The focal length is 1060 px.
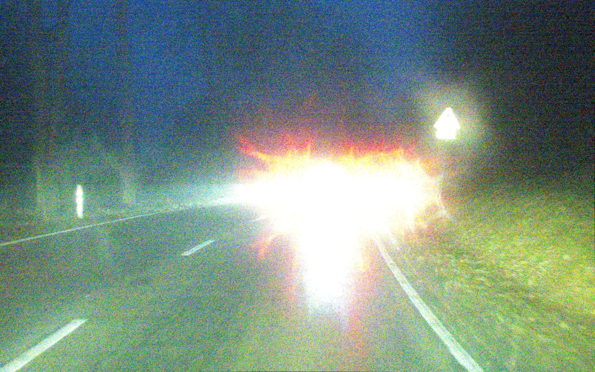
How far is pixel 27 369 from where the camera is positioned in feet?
25.6

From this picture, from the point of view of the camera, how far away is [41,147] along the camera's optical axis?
136 feet

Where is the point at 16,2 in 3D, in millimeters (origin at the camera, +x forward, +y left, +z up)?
(40361, 10611, 6779)

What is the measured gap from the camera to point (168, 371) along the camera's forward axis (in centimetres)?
799

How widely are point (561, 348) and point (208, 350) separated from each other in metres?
2.85

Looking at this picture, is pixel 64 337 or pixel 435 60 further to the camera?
pixel 435 60

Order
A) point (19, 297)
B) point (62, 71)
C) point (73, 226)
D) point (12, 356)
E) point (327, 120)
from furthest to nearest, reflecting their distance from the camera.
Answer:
point (62, 71)
point (73, 226)
point (327, 120)
point (19, 297)
point (12, 356)

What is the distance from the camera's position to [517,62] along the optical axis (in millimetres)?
34029

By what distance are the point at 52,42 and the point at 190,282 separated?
29.9m

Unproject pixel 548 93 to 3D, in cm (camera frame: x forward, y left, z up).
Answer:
(3388, -806, 281)

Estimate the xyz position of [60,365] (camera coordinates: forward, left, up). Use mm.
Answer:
(7906, 1749, -1350)

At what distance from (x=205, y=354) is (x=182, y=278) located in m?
5.55

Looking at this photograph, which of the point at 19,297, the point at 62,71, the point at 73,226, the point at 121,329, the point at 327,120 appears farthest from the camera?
the point at 62,71

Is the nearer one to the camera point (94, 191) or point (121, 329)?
point (121, 329)

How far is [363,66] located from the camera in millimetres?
34699

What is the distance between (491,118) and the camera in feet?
112

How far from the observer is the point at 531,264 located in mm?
13688

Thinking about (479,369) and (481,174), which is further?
(481,174)

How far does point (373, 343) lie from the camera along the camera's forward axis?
943 centimetres

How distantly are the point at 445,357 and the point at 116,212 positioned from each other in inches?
800

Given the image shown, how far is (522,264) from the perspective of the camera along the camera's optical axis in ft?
46.8

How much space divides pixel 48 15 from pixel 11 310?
32316 mm

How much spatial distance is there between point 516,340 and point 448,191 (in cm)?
2585
